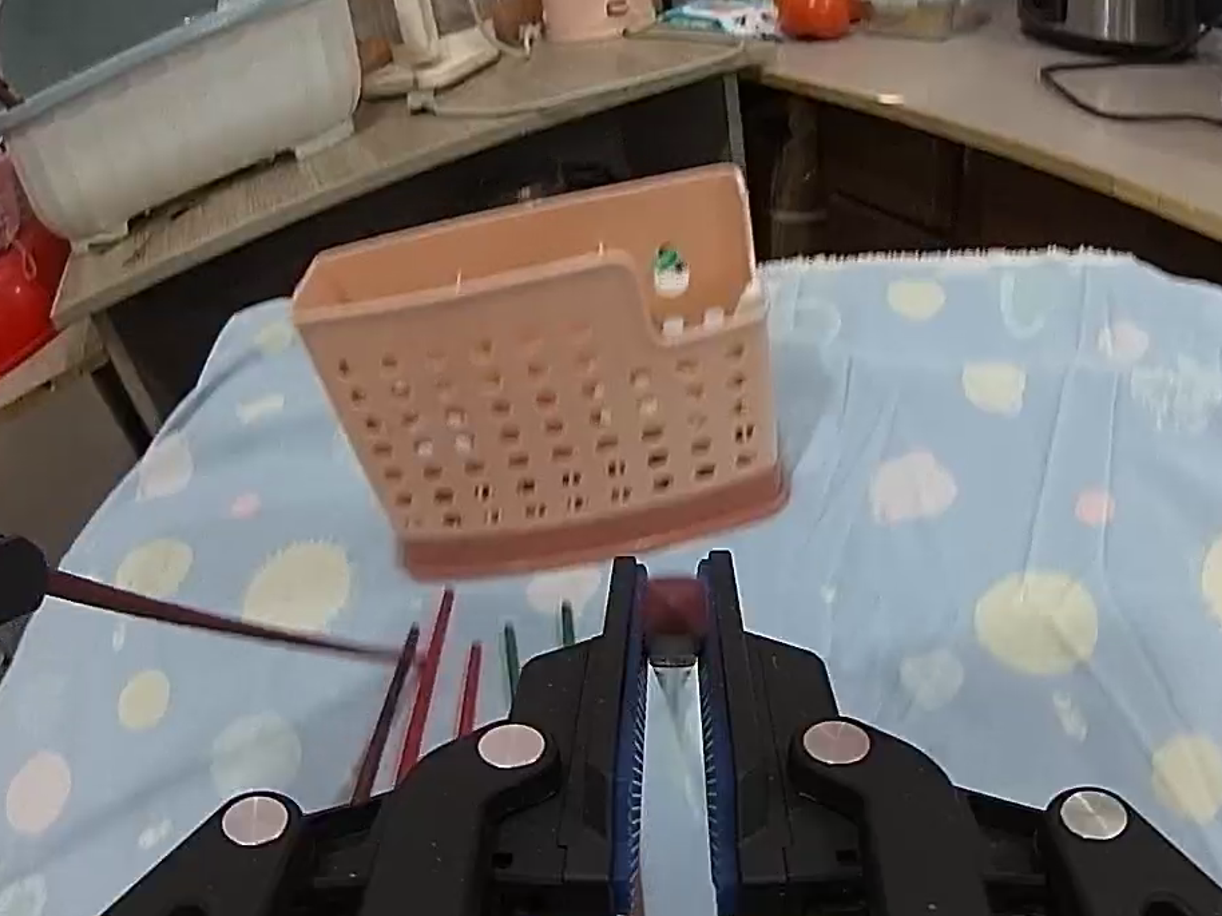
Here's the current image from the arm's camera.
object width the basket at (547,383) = 0.178 metres
